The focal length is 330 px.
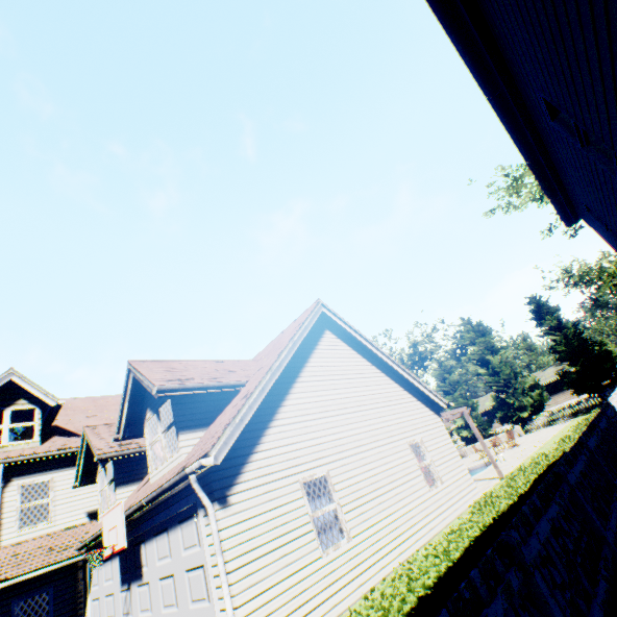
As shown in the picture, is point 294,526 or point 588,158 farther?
point 294,526

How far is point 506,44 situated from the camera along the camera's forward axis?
4.76 metres

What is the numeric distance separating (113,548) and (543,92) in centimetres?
1310

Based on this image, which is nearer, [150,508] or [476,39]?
[476,39]

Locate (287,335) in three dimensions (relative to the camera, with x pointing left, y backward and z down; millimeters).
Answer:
(723, -11213, 905)

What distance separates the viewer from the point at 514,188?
26.6 m

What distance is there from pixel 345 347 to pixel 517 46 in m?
9.21

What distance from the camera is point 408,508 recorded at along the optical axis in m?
9.42

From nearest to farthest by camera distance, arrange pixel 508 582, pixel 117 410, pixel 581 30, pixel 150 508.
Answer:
pixel 508 582 → pixel 581 30 → pixel 150 508 → pixel 117 410

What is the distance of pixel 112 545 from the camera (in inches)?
338

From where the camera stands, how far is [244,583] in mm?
5783

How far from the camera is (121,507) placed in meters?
8.39

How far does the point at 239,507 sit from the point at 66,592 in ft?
33.0

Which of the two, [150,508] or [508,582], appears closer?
[508,582]

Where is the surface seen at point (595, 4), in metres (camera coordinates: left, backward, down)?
(-2.15, -2.54, -2.27)

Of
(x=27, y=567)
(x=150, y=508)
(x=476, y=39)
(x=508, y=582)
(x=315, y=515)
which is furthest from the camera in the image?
(x=27, y=567)

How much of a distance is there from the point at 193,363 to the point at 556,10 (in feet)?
34.0

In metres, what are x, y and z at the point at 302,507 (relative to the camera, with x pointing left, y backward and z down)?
(0.13, -7.35, 4.42)

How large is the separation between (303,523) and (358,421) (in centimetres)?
366

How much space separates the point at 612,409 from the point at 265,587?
13558 millimetres

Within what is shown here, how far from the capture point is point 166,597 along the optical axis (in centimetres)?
735

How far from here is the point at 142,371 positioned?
8.64m

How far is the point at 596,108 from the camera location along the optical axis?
386cm
